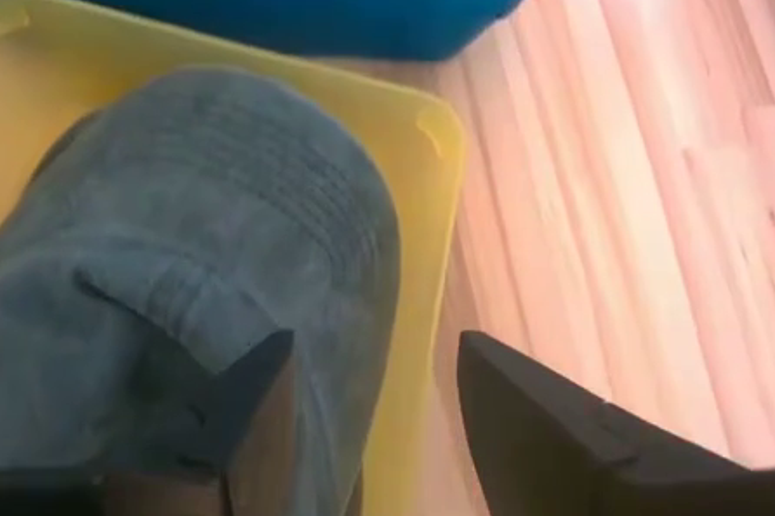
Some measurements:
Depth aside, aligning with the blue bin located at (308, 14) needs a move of 1.9 cm to the left and 6.9 cm up.
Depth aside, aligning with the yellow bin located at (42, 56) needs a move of 12.2 cm to the left and 5.3 cm up.
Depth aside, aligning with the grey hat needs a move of 4.8 cm to the left and 0.5 cm up.
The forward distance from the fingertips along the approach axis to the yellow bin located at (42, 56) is 13.5 cm.
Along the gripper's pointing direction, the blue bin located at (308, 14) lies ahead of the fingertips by 15.6 cm.
